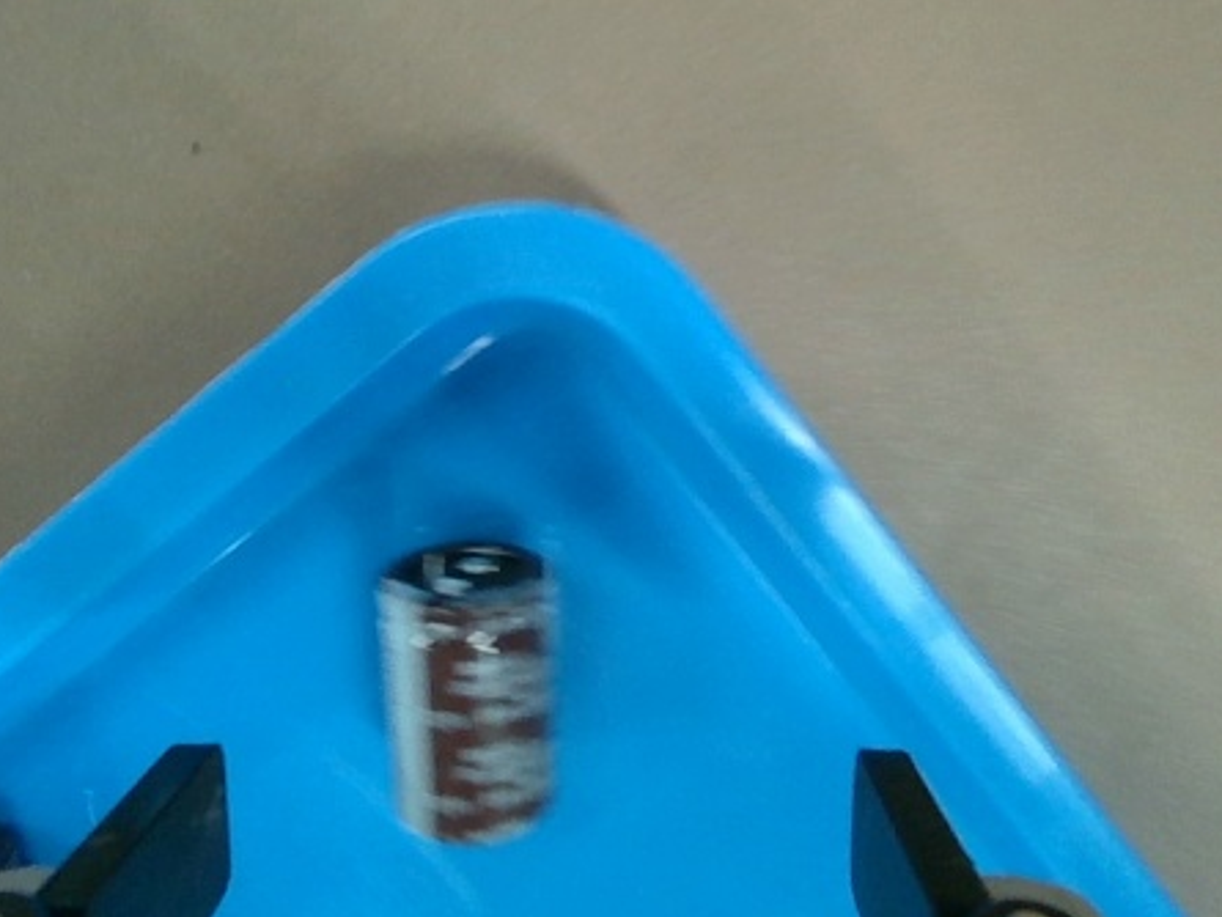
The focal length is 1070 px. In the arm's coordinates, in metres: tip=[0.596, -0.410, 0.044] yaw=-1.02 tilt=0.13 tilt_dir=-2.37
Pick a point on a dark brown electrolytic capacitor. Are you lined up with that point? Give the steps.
Dark brown electrolytic capacitor: at (470, 690)
Going straight down, the gripper lands at: (545, 723)
Error right in the picture ~ -0.013 m
Error up in the picture ~ 0.010 m
Picture right, in the arm's axes = (cos(yaw), sin(yaw)) = (cos(-1.02), sin(-1.02)) = (0.523, -0.852)
Picture up, in the arm's axes = (-sin(yaw), cos(yaw)) = (0.852, 0.523)
Move = error right * picture right + error up * picture up = -0.013 * (0.523, -0.852) + 0.010 * (0.852, 0.523) = (0.002, 0.016) m
Target = tip + move = (0.596, -0.410) + (0.002, 0.016) = (0.598, -0.394) m
Length of the move = sqrt(0.002**2 + 0.016**2) = 0.016 m
Lined up (within 0.02 m)? 0.016 < 0.02, so yes
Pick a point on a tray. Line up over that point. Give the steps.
Tray: at (819, 531)
Going straight down, the gripper lands at: (545, 723)
Error right in the picture ~ 0.045 m
Error up in the picture ~ 0.039 m
Picture right, in the arm's axes = (cos(yaw), sin(yaw)) = (cos(-1.02), sin(-1.02)) = (0.523, -0.852)
Picture up, in the arm's axes = (-sin(yaw), cos(yaw)) = (0.852, 0.523)
Move = error right * picture right + error up * picture up = 0.045 * (0.523, -0.852) + 0.039 * (0.852, 0.523) = (0.057, -0.018) m
Target = tip + move = (0.596, -0.410) + (0.057, -0.018) = (0.653, -0.428) m
Length of the move = sqrt(0.057**2 + (-0.018)**2) = 0.060 m
Lined up before the move (within 0.02 m)? 0.060 >= 0.02, so no
